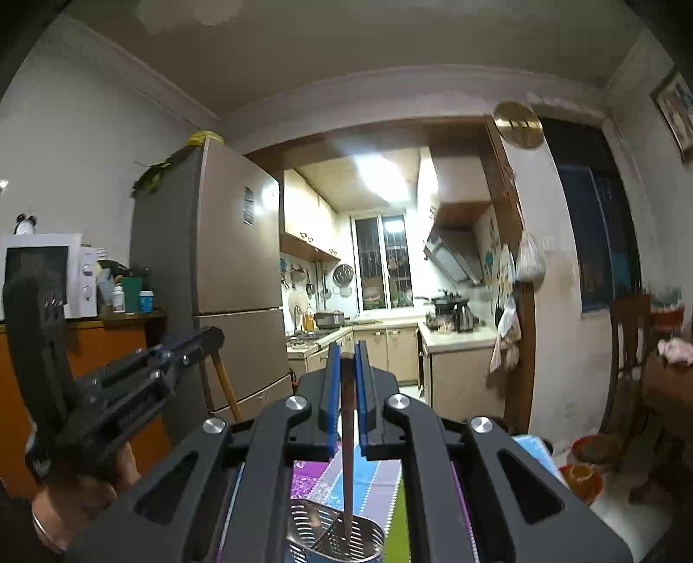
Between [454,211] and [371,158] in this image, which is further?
[371,158]

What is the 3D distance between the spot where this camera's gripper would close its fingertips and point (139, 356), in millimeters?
168

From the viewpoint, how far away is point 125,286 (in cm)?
71.2

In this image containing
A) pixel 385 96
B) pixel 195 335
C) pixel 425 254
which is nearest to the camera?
pixel 195 335

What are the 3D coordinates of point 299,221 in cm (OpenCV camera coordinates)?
(-43.2, -58.0, 228.7)

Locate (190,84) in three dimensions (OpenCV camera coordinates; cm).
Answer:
(-102.4, -131.6, 111.4)

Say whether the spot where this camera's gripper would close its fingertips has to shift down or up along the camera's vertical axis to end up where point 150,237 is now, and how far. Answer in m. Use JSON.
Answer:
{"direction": "up", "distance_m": 0.256}

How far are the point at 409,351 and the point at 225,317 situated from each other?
2422mm

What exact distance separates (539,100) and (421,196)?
1605 mm

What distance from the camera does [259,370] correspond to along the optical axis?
3.554 feet

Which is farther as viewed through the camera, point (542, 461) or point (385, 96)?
point (385, 96)

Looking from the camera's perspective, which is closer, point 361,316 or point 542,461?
point 542,461

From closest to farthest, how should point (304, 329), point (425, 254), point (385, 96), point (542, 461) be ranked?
point (542, 461), point (385, 96), point (304, 329), point (425, 254)

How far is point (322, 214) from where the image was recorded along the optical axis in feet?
9.837

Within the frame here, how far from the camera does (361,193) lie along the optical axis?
120.55 inches

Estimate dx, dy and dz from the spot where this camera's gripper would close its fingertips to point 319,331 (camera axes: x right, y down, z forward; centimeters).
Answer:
(-31.5, 45.9, 273.6)

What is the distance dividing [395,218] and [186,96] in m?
3.000

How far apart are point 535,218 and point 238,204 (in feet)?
4.936

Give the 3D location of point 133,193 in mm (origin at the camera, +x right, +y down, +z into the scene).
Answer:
(-1157, -501, 1014)

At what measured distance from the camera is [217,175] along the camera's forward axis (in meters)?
0.905

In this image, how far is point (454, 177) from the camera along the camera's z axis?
1.548m

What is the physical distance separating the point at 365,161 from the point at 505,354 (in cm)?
196.8

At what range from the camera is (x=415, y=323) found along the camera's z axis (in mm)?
2940

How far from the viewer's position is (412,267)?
3532 mm

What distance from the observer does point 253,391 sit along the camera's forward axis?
1.019m

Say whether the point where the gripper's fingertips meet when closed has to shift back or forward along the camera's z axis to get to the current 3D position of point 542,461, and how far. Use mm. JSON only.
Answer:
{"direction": "forward", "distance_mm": 237}

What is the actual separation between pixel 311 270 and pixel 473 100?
9.063 feet
